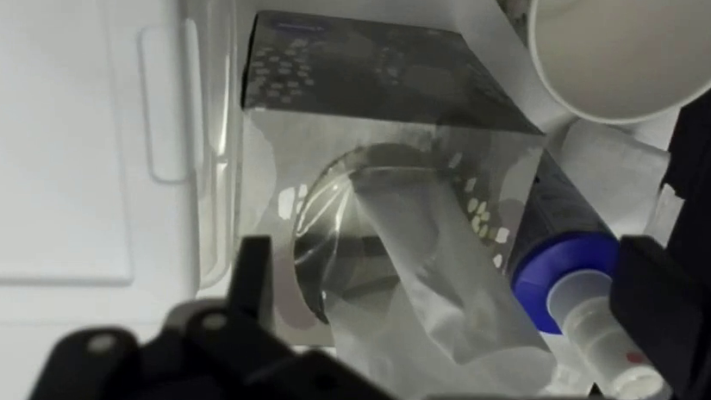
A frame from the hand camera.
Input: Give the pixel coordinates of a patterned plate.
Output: No patterned plate in view.
